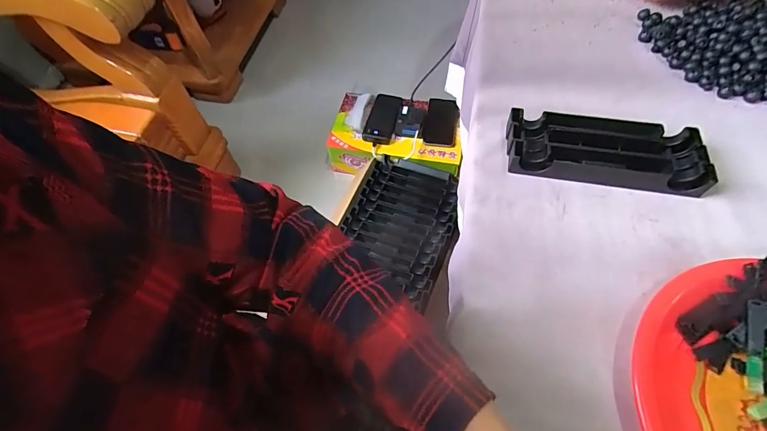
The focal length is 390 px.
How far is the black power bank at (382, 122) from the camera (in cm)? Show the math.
Edge pixels: (390, 95), (374, 143)
Actual size ≈ 13.6 cm
Size in the image = √((390 - 374)² + (143 - 95)²) = 51 px
Distance = focal length × actual size / size in the image = 390 × 13.6 / 51 = 104.0 cm
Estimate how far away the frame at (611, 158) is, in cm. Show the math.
Edge pixels: (507, 142), (715, 166)
Actual size ≈ 23.3 cm
Size in the image = √((715 - 507)² + (166 - 142)²) = 209 px
Distance = focal length × actual size / size in the image = 390 × 23.3 / 209 = 43.5 cm
